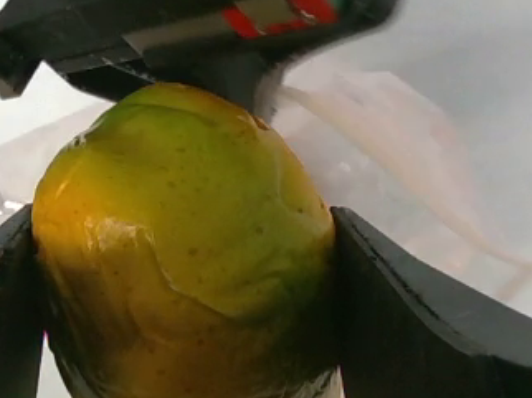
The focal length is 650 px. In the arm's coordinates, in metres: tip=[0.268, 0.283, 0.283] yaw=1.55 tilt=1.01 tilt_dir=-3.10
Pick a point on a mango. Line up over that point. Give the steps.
Mango: pixel (189, 359)
Going straight down, the gripper lands at: (194, 219)
Gap right in the picture ~ 0.003 m
Gap up in the picture ~ -0.026 m
Picture right, in the arm's axes = (cos(yaw), sin(yaw)) = (cos(1.55), sin(1.55)) = (0.021, 1.000)
Picture up, in the arm's axes = (-sin(yaw), cos(yaw)) = (-1.000, 0.021)
Move = gap right * picture right + gap up * picture up = 0.003 * (0.021, 1.000) + (-0.026) * (-1.000, 0.021) = (0.026, 0.002) m
New position = tip + move = (0.268, 0.283) + (0.026, 0.002) = (0.294, 0.285) m
Length of the move = sqrt(0.026**2 + 0.002**2) = 0.026 m
Lined up to begin with (within 0.02 m)? 0.026 >= 0.02, so no
